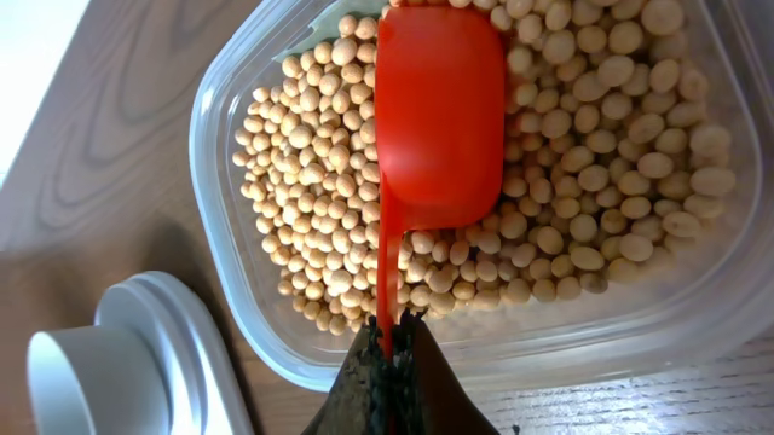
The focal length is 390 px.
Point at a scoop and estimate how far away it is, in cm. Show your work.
Pixel: (439, 52)
Edges: (381, 182), (501, 182)
Span in the image = 501 − 381 = 120 px
Physical span ≈ 2.9 cm
Distance = focal length × physical span ÷ span in the image = 390 × 2.9 ÷ 120 = 9.4 cm
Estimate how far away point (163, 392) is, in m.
0.259
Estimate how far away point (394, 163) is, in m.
0.094
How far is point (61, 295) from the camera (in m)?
0.488
